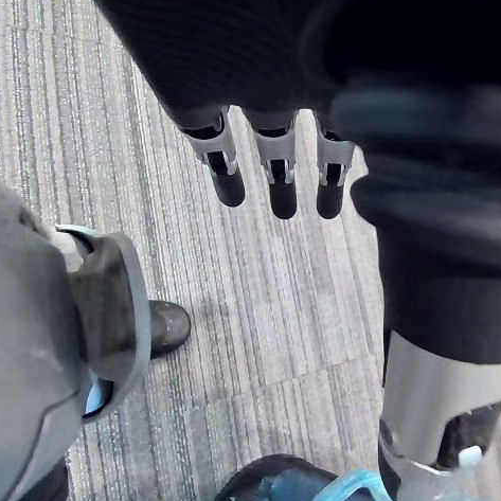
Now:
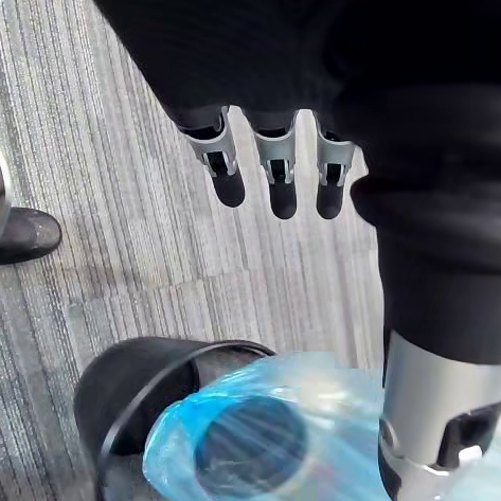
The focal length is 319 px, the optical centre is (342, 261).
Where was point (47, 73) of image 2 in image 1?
[184, 163]
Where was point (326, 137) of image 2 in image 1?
on the gripper
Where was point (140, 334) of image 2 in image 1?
[262, 442]
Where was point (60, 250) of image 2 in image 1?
[187, 344]
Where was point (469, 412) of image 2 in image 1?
on the gripper
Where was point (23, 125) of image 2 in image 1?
[160, 214]
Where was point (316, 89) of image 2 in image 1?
on the gripper
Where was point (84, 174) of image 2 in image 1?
[214, 259]
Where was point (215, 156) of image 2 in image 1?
on the gripper
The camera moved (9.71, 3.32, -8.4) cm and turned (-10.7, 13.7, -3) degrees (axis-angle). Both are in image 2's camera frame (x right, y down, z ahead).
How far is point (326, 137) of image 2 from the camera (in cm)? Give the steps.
In image 1: it moves with the camera, so can't triangulate
Depth by eye: about 12.3 cm
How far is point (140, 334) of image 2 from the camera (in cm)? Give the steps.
In image 1: (262, 442)
Lens distortion: small
With the camera's turn undone = (262, 442) rotated by (10.7, -13.7, 3) degrees = (177, 376)
Disparity in y = 376 - 334 = 42 px
Pixels from centre = 376 - 261 = 115 px
Depth = (focal length * move down - pixels from centre * move ahead) / disparity = (319 * 3.32 - 115 * (-8.4)) / 42 = (1059.08 - (-966)) / 42 = 2025.08 / 42 = 48.2 cm
